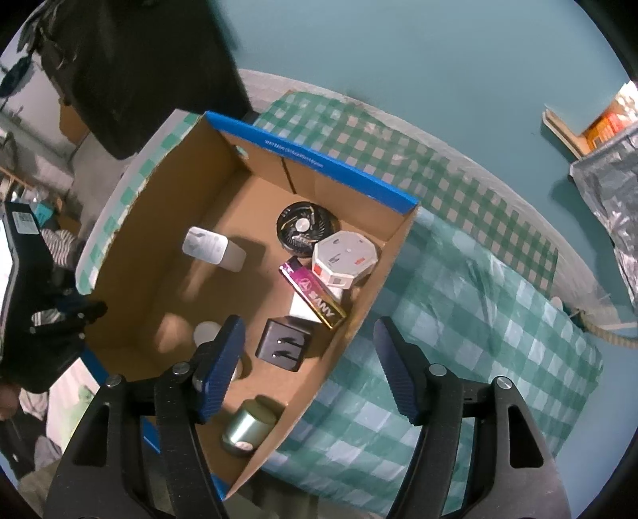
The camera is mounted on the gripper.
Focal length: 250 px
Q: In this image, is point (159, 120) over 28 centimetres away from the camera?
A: yep
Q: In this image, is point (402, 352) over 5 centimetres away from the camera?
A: yep
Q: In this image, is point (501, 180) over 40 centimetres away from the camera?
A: yep
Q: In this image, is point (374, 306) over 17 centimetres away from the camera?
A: yep
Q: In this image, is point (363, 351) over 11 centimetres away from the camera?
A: yep
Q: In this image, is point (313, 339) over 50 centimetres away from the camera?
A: nope
